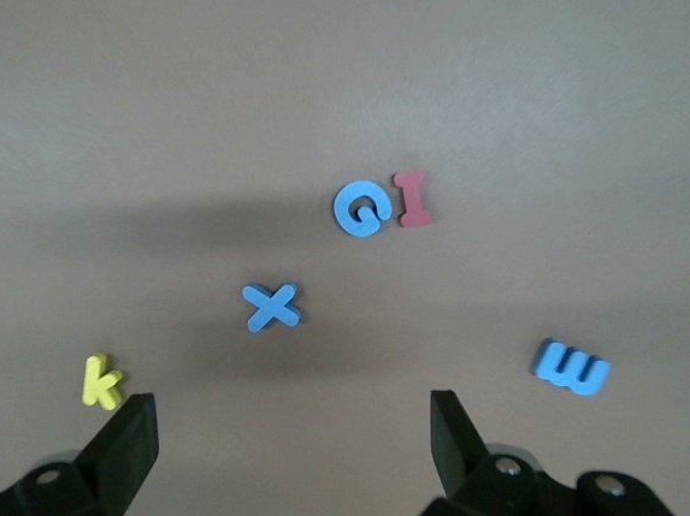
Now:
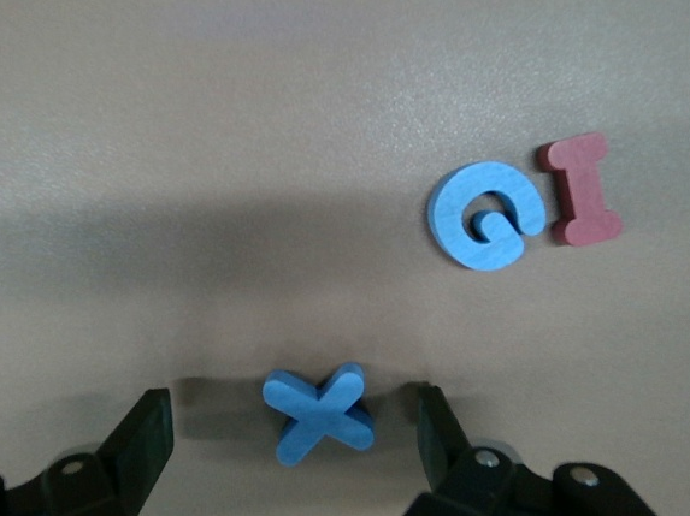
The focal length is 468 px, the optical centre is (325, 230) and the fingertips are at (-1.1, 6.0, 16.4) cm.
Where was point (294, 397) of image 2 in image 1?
[258, 296]
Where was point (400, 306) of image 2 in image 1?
[317, 252]
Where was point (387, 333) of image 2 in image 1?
[309, 267]
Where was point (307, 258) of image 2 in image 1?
[270, 225]
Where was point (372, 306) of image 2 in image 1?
[302, 252]
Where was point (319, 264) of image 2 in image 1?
[276, 229]
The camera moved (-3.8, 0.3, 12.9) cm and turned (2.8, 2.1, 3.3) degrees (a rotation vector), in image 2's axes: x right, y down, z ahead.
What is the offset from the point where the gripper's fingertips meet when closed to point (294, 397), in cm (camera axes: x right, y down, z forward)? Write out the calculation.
Match in image 1: (258, 296)
Lens distortion: small
Without the rotation = (258, 296) rotated by (-2.8, -2.1, -3.3) degrees = (244, 324)
Disparity in y = 324 − 397 = -73 px
Pixels from centre = 324 − 230 = 94 px
Depth = (focal length × move down − pixels from centre × move ahead) ÷ disparity = (468 × 0.3 − 94 × 12.9) ÷ (-73) = (140.4 − 1212.6) ÷ (-73) = -1072.2 ÷ (-73) = 14.7 cm
Right of the camera = (x − centre x) × depth ÷ focal length = (294 − 325) × 14.7 ÷ 468 = -1.0 cm
Down from the camera = (y − centre y) × depth ÷ focal length = (397 − 230) × 14.7 ÷ 468 = 5.2 cm
From the fingertips = (right, down, depth) − fingertips = (-1.0, 5.2, 14.7) − (-1.1, 6.0, 16.4) = (0.1, -0.8, -1.7) cm
Would the fingertips close on that exact spot? yes
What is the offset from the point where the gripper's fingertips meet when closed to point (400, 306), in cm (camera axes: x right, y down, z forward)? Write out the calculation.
Match in image 1: (317, 252)
Lens distortion: small
Without the rotation = (317, 252) rotated by (-2.8, -2.1, -3.3) degrees = (302, 276)
Disparity in x = 302 − 400 = -98 px
Pixels from centre = 302 − 325 = -23 px
Depth = (focal length × move right − pixels from centre × move ahead) ÷ disparity = (468 × (-3.8) − (-23) × 12.9) ÷ (-98) = (-1778.4 − (-296.7)) ÷ (-98) = -1481.7 ÷ (-98) = 15.1 cm
Right of the camera = (x − centre x) × depth ÷ focal length = (400 − 325) × 15.1 ÷ 468 = 2.4 cm
Down from the camera = (y − centre y) × depth ÷ focal length = (306 − 230) × 15.1 ÷ 468 = 2.5 cm
From the fingertips = (right, down, depth) − fingertips = (2.4, 2.5, 15.1) − (-1.1, 6.0, 16.4) = (3.5, -3.5, -1.3) cm
Would the fingertips close on that exact spot? no
